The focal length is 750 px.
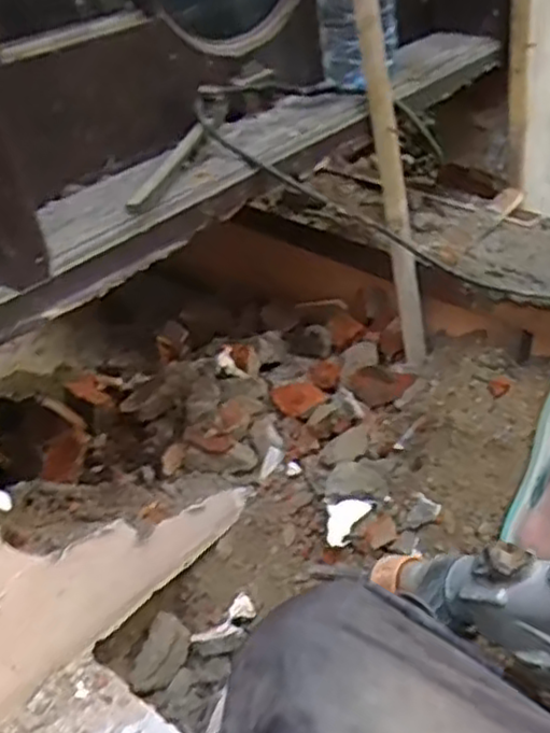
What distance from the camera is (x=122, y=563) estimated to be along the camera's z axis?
2.534 ft

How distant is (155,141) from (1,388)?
0.480 metres

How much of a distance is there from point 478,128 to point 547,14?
16.5 centimetres

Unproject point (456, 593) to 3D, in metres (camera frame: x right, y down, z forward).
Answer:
(0.163, 0.203, 0.647)

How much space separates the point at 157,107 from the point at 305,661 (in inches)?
23.43

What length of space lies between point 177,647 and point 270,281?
65.1cm

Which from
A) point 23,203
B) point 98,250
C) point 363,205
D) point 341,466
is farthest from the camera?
point 363,205

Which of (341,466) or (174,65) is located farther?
(341,466)

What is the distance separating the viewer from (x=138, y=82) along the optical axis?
0.749m

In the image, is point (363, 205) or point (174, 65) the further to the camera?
point (363, 205)

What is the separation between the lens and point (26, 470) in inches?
33.68

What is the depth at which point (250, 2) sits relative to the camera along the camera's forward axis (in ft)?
2.965

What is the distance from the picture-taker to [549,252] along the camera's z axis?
936 mm

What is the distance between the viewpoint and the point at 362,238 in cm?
102.6

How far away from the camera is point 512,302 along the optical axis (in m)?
0.878

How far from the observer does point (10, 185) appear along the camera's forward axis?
57.2cm

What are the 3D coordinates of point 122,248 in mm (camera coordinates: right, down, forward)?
(-128, -99, 666)

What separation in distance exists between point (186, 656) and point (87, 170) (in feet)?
1.755

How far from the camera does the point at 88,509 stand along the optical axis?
0.830 metres

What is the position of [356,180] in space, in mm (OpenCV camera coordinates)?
(131, -288, 1191)

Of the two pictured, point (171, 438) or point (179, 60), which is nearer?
point (179, 60)

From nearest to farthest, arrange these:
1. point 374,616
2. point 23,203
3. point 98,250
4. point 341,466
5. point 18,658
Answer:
point 374,616 < point 23,203 < point 98,250 < point 18,658 < point 341,466

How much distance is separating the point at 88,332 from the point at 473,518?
79.4 centimetres
